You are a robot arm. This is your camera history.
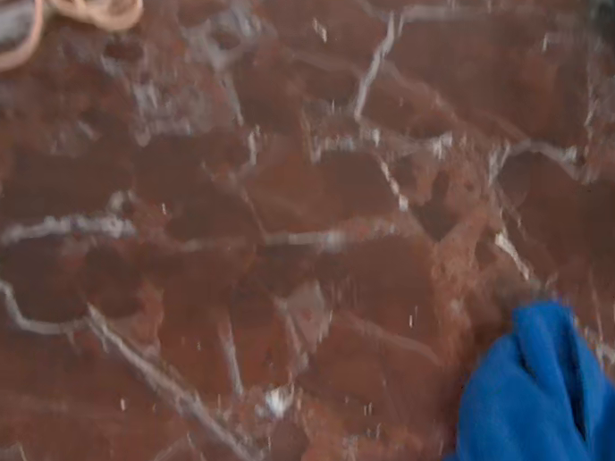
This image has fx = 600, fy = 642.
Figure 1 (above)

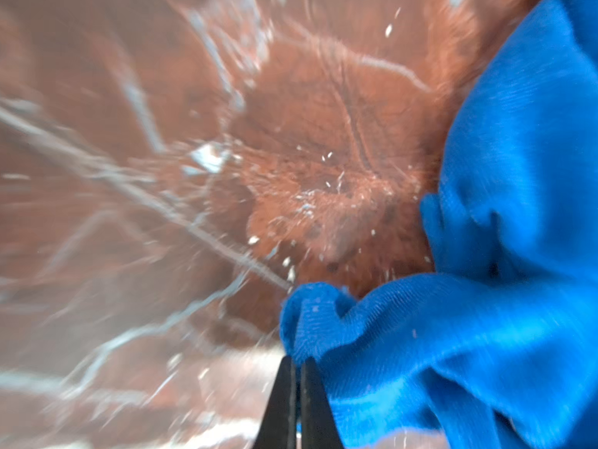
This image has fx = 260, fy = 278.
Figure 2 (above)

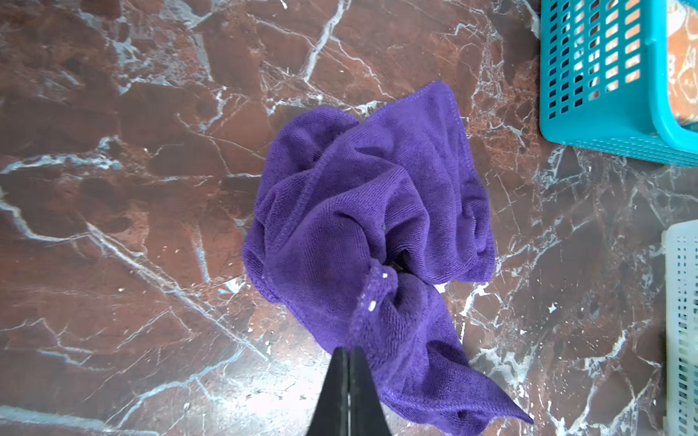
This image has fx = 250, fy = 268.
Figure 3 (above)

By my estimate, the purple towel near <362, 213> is 14.6 centimeters from the camera.
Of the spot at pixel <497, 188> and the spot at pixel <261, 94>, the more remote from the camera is the spot at pixel <497, 188>.
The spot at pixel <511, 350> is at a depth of 26.1 centimeters.
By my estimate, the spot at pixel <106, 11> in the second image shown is 8.7 centimeters from the camera.
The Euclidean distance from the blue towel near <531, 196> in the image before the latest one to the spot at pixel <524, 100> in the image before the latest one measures 3.3 centimeters.
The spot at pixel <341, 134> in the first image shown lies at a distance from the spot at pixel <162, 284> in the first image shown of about 12.4 centimeters.
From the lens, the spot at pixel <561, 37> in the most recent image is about 25.0 centimeters away.
